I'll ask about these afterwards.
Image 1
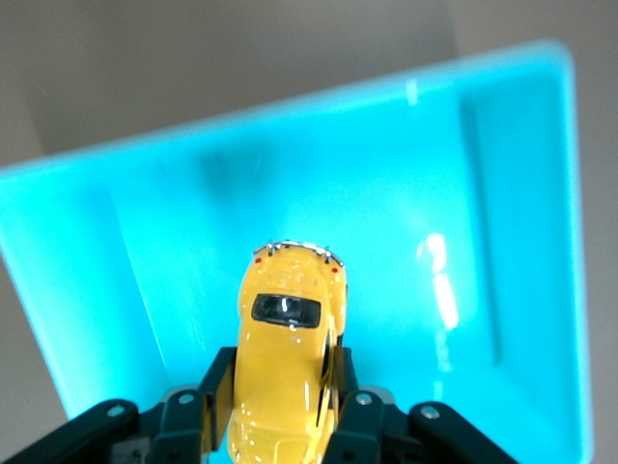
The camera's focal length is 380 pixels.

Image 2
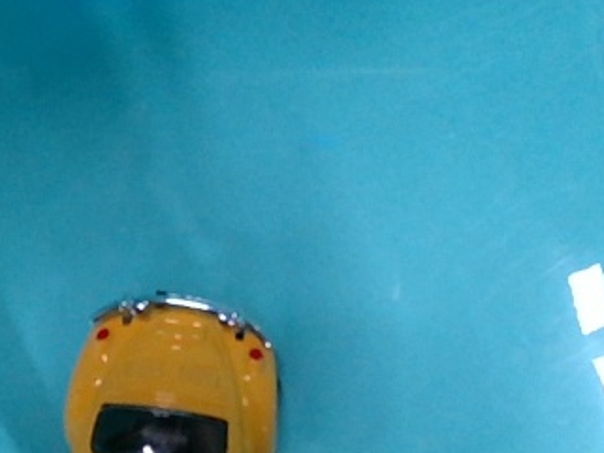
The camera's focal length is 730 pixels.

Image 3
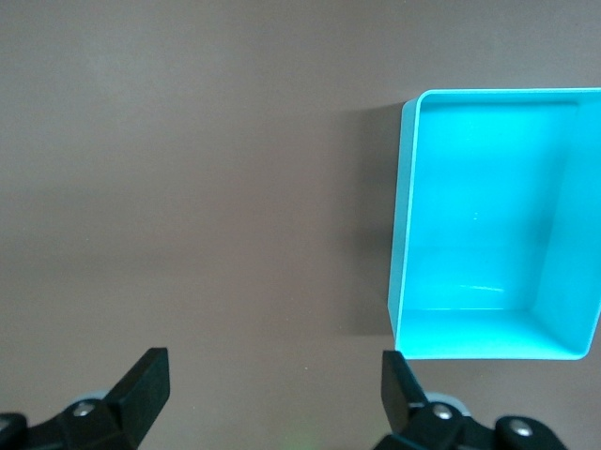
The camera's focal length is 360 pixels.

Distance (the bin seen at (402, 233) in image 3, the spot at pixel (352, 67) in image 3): 212 mm
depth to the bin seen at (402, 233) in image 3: 419 mm
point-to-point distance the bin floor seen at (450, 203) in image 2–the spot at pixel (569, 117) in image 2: 28 mm
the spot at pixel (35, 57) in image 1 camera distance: 283 mm
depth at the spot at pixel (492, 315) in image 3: 524 mm
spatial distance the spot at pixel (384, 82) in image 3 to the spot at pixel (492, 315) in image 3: 362 mm
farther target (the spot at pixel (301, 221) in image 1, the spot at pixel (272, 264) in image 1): The spot at pixel (301, 221) in image 1
